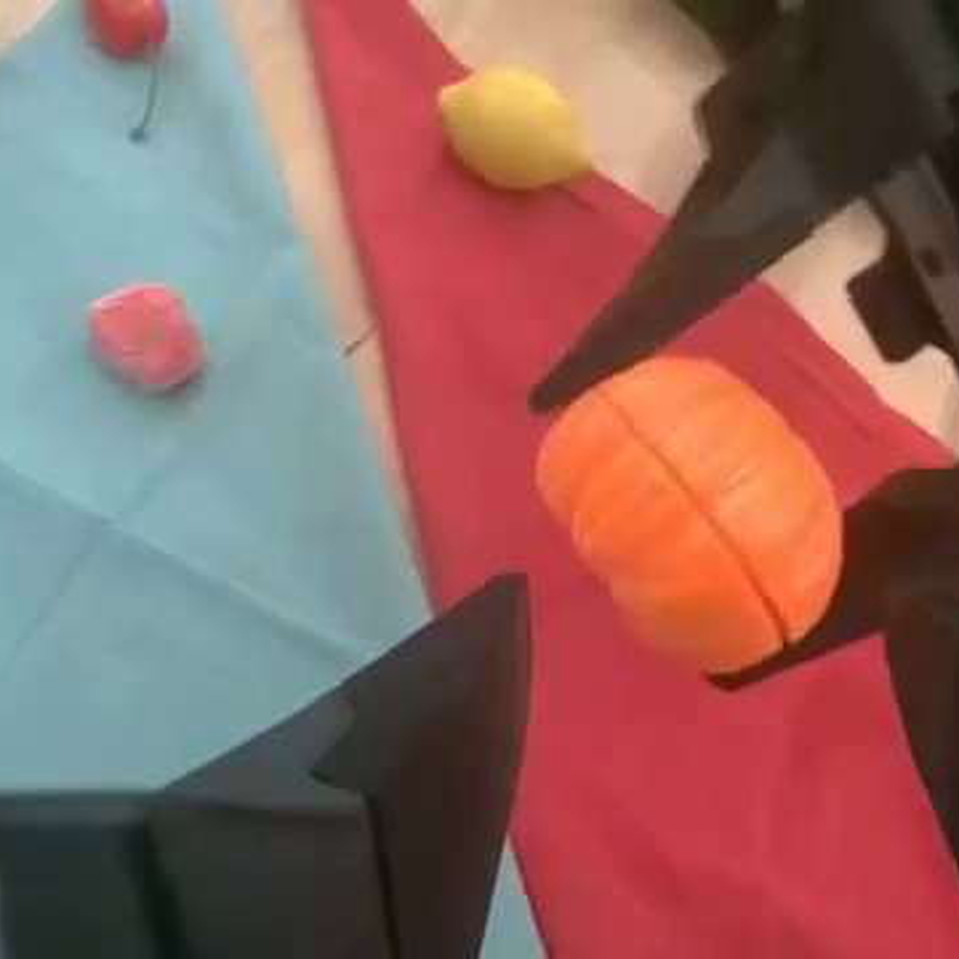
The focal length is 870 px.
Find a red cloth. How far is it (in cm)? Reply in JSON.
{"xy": [728, 835], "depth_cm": 29.3}
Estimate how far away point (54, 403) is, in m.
0.245
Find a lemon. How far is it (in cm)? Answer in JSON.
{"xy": [515, 129], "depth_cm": 32.1}
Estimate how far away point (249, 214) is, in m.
0.290
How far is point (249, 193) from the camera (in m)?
0.292
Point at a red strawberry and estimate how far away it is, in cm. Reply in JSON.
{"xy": [123, 38], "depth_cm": 28.3}
